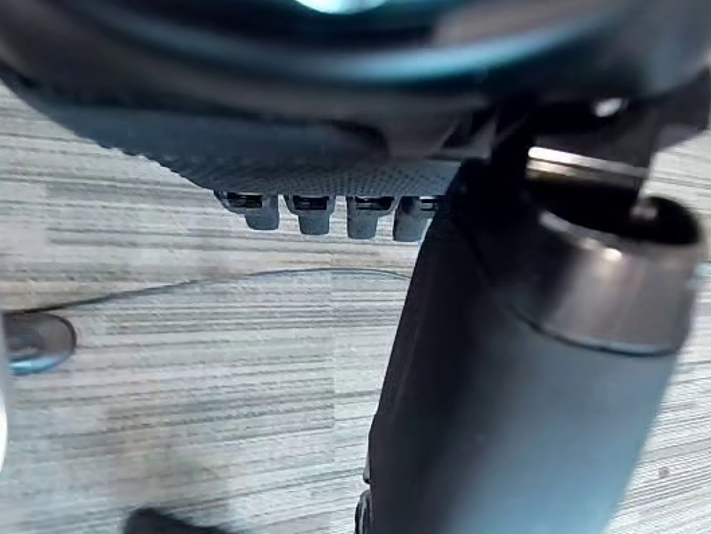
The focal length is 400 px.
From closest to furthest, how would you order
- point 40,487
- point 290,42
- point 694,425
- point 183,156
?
point 290,42, point 183,156, point 40,487, point 694,425

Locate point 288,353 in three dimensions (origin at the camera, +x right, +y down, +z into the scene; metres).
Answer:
(-0.105, 0.135, 0.615)

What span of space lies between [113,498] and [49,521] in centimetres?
7.7

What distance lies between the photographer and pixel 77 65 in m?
0.05

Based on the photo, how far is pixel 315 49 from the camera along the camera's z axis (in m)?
0.05

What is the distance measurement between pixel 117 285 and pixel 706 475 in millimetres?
1321

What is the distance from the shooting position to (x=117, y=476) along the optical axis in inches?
20.56

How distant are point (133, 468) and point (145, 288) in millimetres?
247

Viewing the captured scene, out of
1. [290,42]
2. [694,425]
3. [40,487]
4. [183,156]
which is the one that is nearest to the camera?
[290,42]

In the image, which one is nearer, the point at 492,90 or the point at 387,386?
the point at 492,90

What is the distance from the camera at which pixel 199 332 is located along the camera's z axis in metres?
0.57

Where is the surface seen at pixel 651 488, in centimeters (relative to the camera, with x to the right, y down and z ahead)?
(65.6, 49.2, 87.1)

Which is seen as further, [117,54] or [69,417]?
[69,417]

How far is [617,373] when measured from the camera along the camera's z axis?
4.4cm

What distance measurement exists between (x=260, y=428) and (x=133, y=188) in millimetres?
390

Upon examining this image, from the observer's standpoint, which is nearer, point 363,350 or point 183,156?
point 183,156

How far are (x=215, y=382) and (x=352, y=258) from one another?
28.5 centimetres

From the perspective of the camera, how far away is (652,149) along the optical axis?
49 mm

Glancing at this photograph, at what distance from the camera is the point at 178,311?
1.854 ft

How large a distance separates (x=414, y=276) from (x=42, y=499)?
663 mm

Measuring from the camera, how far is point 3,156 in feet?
1.67

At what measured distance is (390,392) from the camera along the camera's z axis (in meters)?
0.07

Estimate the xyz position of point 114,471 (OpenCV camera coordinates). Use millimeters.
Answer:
(-325, 276, 522)
